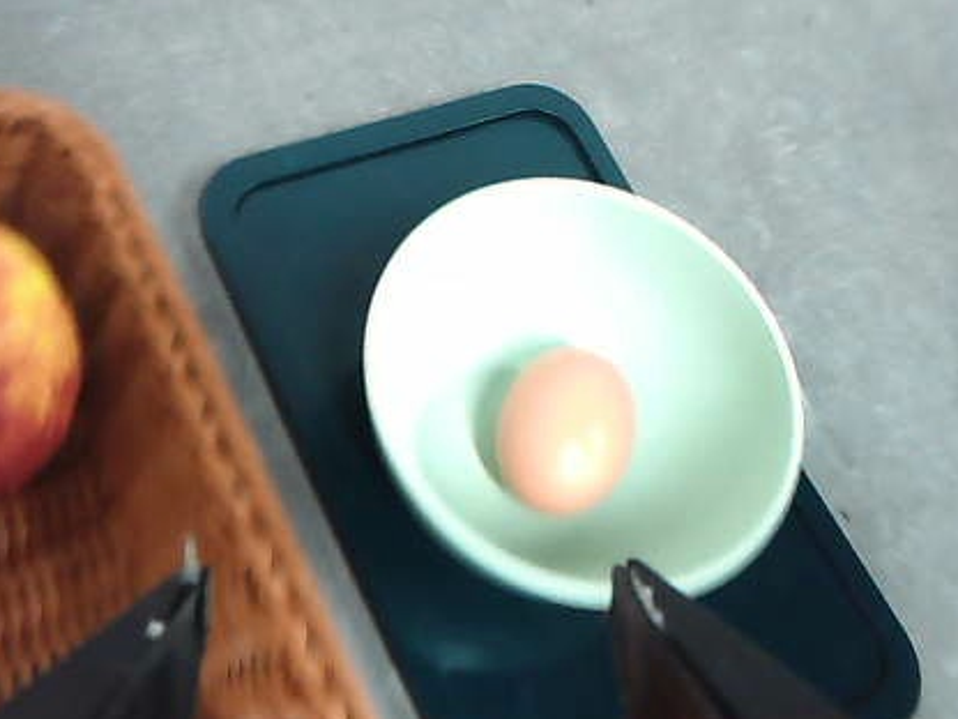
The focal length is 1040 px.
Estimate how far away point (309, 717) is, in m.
0.253
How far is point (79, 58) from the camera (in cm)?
39.0
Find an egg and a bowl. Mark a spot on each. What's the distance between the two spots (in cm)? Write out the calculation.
Egg: pixel (567, 415), depth: about 35.5 cm
Bowl: pixel (533, 266), depth: about 35.6 cm
Offset in the image plane: about 5.2 cm
Depth offset = 35.6 - 35.5 = 0.1 cm
Distance = sqrt(offset in the image plane^2 + depth offset^2) = sqrt(5.2^2 + 0.1^2) = 5.2 cm
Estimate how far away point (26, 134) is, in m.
0.302
